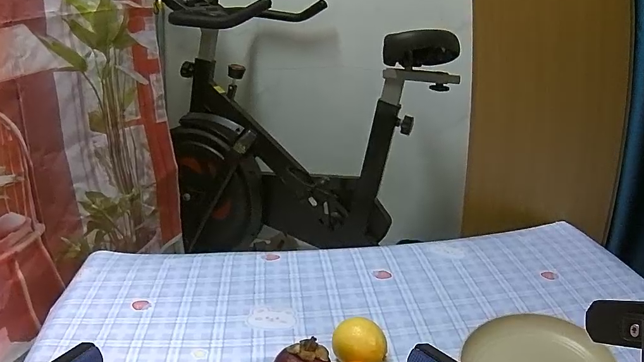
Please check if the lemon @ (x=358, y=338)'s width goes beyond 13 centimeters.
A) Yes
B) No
B)
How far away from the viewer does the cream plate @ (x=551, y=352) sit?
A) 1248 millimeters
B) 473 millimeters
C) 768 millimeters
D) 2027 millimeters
B)
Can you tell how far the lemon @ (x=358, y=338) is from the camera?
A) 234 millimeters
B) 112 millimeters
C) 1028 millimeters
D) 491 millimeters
D)
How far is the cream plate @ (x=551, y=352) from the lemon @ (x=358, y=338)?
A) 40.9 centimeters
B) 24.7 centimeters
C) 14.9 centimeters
B)
